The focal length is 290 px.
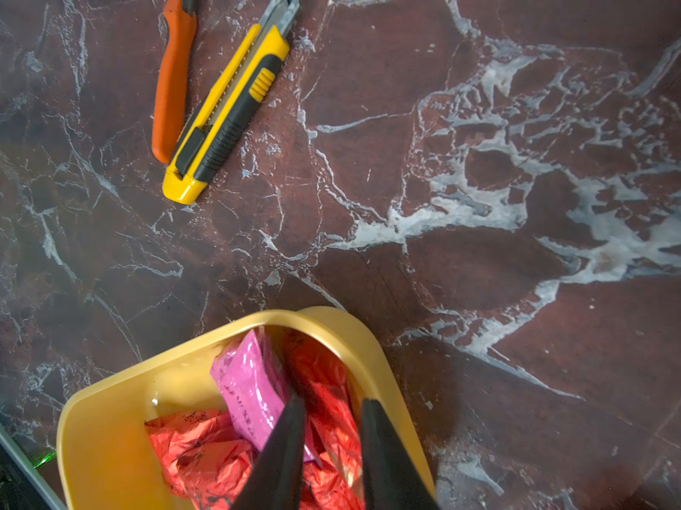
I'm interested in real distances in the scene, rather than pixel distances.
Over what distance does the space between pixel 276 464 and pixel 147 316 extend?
0.244m

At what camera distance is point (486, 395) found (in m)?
0.164

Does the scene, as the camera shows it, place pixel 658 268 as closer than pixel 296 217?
Yes

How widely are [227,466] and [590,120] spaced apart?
0.244 meters

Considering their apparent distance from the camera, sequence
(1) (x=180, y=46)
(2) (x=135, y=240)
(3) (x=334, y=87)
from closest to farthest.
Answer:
(3) (x=334, y=87), (1) (x=180, y=46), (2) (x=135, y=240)

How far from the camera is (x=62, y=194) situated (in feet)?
0.935

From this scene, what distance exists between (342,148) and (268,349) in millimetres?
121

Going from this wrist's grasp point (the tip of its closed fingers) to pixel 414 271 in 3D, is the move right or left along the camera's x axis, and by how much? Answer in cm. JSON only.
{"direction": "right", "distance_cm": 4.7}

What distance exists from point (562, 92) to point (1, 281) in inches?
22.34

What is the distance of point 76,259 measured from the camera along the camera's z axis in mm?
282

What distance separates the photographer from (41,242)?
303 millimetres

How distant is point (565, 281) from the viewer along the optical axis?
14.8 cm

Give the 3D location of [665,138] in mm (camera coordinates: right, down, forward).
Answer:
(145, -49, 133)

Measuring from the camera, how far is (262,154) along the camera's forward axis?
203 millimetres

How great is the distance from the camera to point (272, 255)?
205mm

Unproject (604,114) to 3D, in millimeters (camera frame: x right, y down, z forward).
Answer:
(125, -62, 139)

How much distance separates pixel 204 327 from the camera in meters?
0.230

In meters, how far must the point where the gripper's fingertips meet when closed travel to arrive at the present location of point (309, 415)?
0.058

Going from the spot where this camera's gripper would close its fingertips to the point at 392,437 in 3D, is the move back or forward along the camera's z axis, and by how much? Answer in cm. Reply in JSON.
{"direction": "back", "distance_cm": 1.9}

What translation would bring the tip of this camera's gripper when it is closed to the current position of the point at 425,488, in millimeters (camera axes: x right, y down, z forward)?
(21, -3, -34)

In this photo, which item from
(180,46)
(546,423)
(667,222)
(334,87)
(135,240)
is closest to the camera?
(667,222)

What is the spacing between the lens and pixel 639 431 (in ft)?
0.469

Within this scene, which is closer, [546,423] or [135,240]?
[546,423]

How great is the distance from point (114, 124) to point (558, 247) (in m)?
0.350

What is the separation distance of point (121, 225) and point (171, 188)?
9.0cm

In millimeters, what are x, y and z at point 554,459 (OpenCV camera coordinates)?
(111, 99, 155)

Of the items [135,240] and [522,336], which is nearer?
[522,336]
